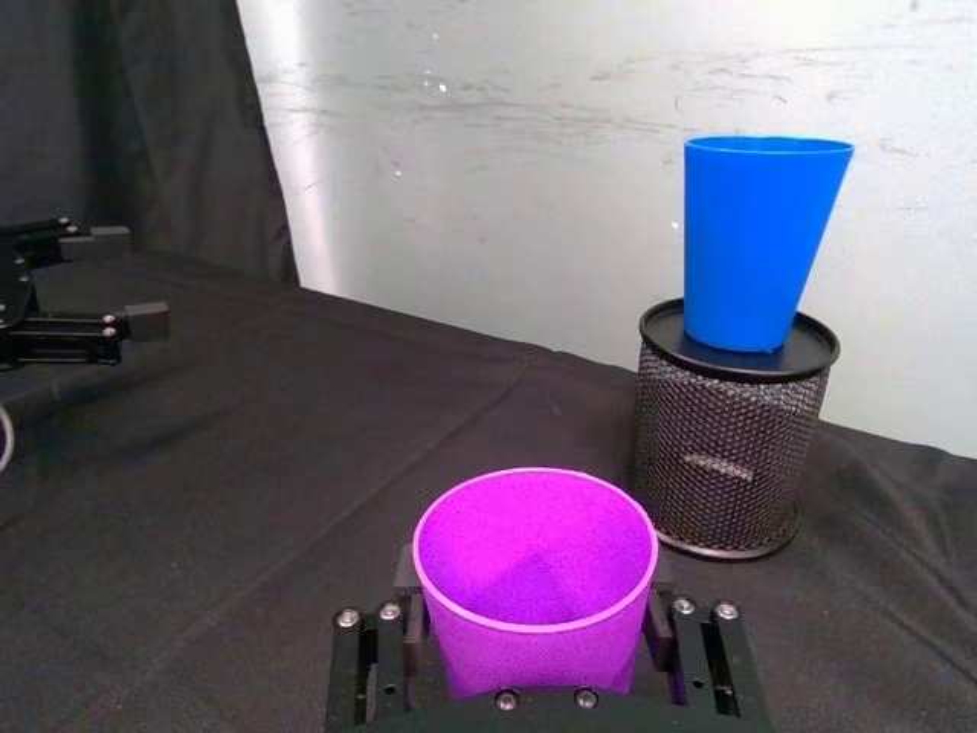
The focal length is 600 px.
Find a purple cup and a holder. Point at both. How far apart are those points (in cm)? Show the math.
Purple cup: at (535, 581), depth ≈ 16.1 cm
Holder: at (733, 435), depth ≈ 24.8 cm
Offset across the image ≈ 9.4 cm
Depth offset = 24.8 - 16.1 = 8.7 cm
Distance = √(offset across the image² + depth offset²) = √(9.4² + 8.7²) = 12.8 cm
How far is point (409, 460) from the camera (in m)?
0.351
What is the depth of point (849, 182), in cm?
57.7
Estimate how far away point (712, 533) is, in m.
0.274
